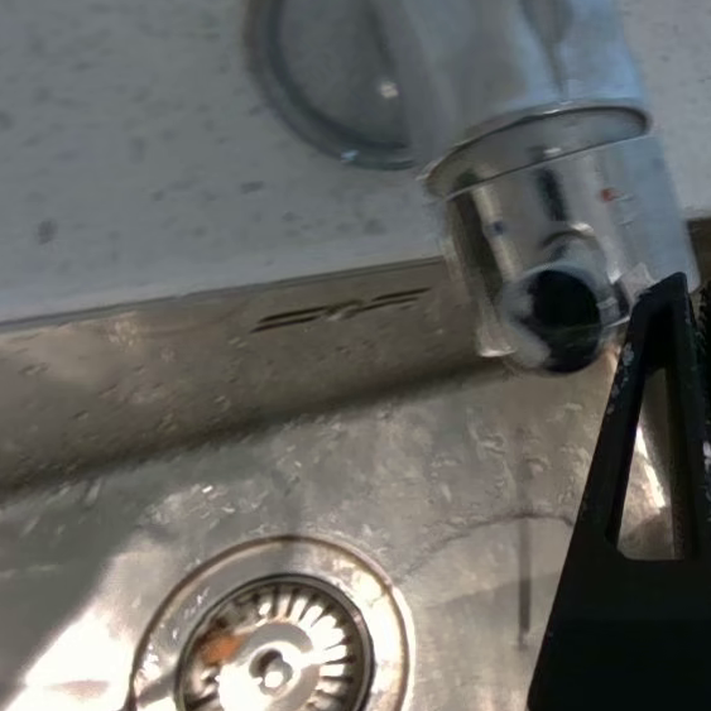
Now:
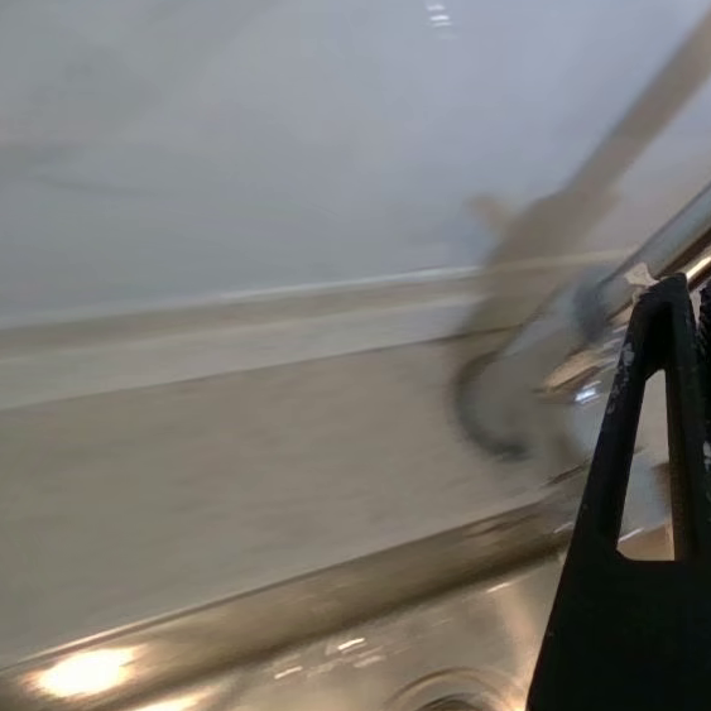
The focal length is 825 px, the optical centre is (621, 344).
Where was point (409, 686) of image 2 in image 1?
[219, 557]
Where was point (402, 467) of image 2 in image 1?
[128, 138]
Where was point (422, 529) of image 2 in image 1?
[170, 272]
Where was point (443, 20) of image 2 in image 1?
out of view
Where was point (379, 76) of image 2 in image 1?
out of view
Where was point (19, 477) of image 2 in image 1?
out of view
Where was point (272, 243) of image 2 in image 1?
out of view
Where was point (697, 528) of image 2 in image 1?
on the gripper
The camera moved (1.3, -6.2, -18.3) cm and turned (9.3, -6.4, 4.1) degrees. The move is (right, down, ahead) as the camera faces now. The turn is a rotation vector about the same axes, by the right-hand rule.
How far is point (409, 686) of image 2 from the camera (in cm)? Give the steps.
Match in image 1: (219, 557)
Lens distortion: small
Corrected for the turn = (219, 557) rotated by (-9.3, 6.4, -4.1) degrees = (329, 720)
Parallax in x = 329 - 409 = -80 px
Pixels from centre = 329 - 621 = -292 px
Depth = (focal length · move right - pixels from centre · move ahead) / parallax = (825 · 1.3 - (-292) · (-18.3)) / (-80) = (1072.5 - 5343.6) / (-80) = -4271.1 / (-80) = 53.4 cm
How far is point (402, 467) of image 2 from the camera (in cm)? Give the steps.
Match in image 1: (128, 138)
Lens distortion: small
Corrected for the turn = (128, 138) rotated by (-9.3, 6.4, -4.1) degrees = (247, 313)
Parallax in x = 247 - 402 = -155 px
Pixels from centre = 247 - 621 = -374 px
Depth = (focal length · move right - pixels from centre · move ahead) / parallax = (825 · 1.3 - (-374) · (-18.3)) / (-155) = (1072.5 - 6844.2) / (-155) = -5771.7 / (-155) = 37.2 cm
